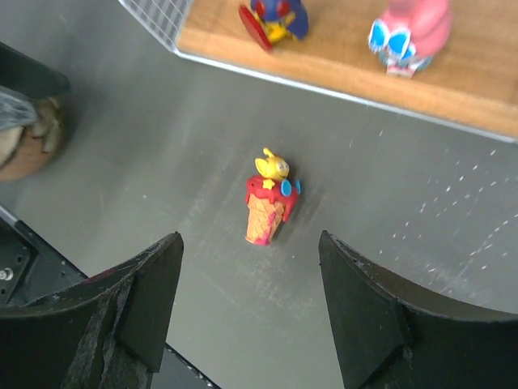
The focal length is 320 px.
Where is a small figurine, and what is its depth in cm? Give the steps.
Pixel: (413, 28)
Edge pixels: (368, 38), (447, 38)
Size in the image = 447 − 368 = 79 px
Real size ≈ 4.7 cm
Depth = focal length × real size ÷ size in the image = 320 × 4.7 ÷ 79 = 19.0 cm
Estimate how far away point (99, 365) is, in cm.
6.9
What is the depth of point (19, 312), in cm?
6.0
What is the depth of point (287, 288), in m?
0.26
